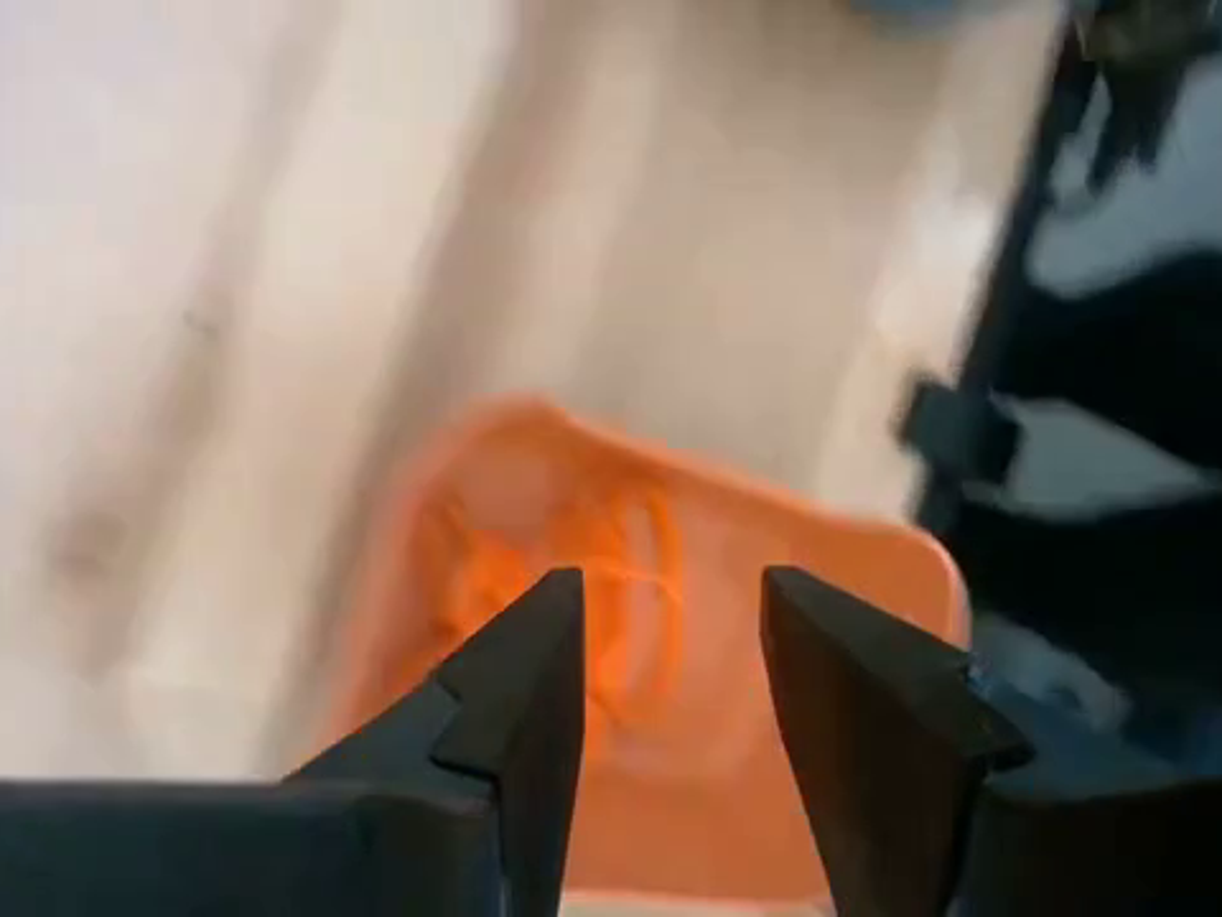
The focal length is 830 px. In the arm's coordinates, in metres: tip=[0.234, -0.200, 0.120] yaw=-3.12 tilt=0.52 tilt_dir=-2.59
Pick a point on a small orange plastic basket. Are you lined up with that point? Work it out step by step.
Small orange plastic basket: at (530, 495)
Going straight down, the gripper lands at: (429, 500)
Offset right in the image ≈ 0.028 m
Offset up in the image ≈ -0.001 m
Image right, in the arm's axes = (cos(yaw), sin(yaw)) = (cos(-3.12), sin(-3.12)) = (-1.000, -0.022)
Image up, in the arm's axes = (-sin(yaw), cos(yaw)) = (0.022, -1.000)
Move = offset right × image right + offset up × image up = 0.028 × (-1.000, -0.022) + (-0.001) × (0.022, -1.000) = (-0.028, 0.000) m
Target = tip + move = (0.234, -0.200) + (-0.028, 0.000) = (0.206, -0.200) m
Length of the move = √((-0.028)² + 0.000²) = 0.028 m
Lined up (within 0.02 m)? 0.028 ≥ 0.02, so no
